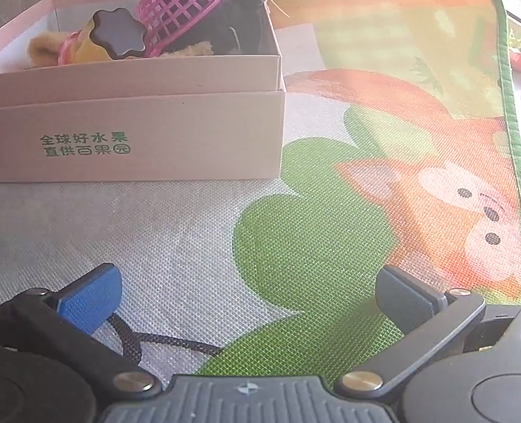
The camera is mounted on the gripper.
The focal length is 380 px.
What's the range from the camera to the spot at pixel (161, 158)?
186 mm
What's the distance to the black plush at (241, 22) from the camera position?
214 mm
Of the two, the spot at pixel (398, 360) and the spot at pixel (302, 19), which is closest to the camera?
The spot at pixel (398, 360)
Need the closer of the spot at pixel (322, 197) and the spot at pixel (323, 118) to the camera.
The spot at pixel (322, 197)
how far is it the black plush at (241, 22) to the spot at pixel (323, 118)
82 mm
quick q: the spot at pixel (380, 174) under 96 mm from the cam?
No
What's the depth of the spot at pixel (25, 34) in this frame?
241 mm
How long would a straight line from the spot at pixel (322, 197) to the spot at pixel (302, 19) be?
229 mm
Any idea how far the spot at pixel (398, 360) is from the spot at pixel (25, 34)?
319 mm
